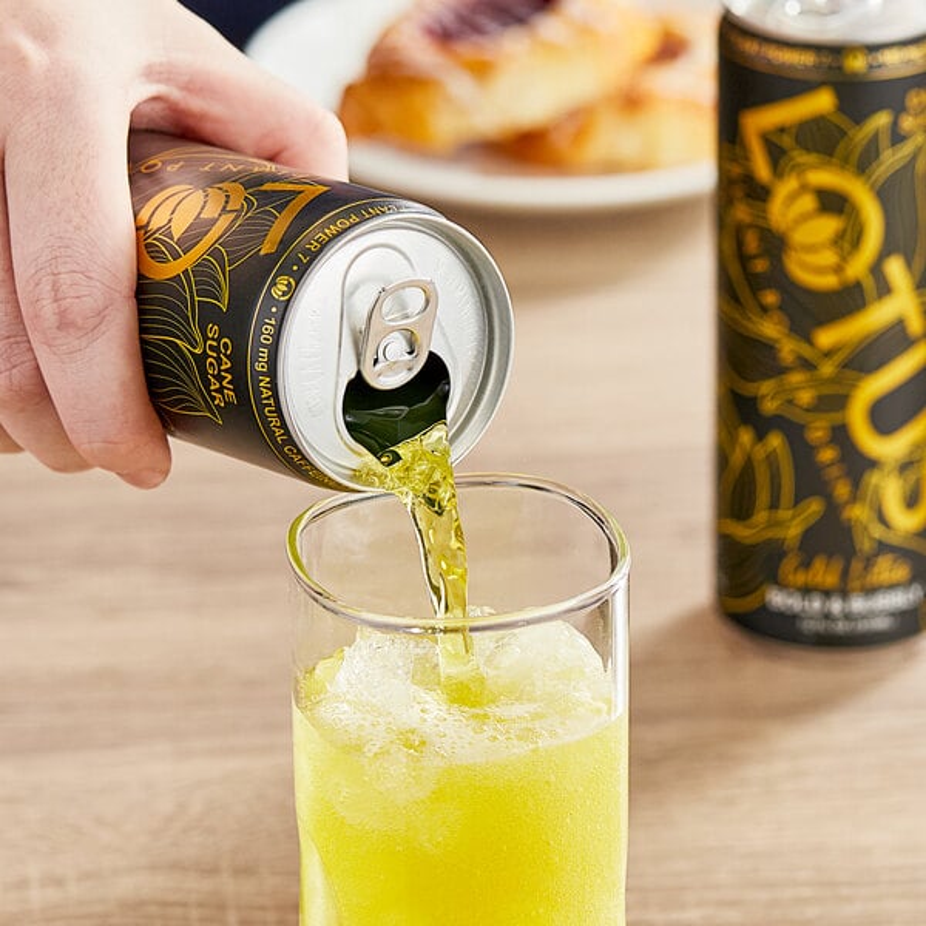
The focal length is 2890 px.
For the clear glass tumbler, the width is 6 cm.
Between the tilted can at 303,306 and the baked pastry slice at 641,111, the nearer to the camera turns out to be the tilted can.
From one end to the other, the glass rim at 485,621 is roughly 6 cm.
